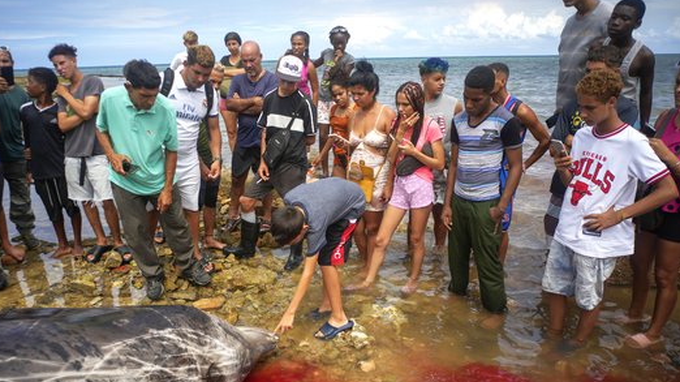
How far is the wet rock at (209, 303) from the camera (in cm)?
461.3
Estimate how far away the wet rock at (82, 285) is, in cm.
500.8
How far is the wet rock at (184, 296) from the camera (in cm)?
480.9
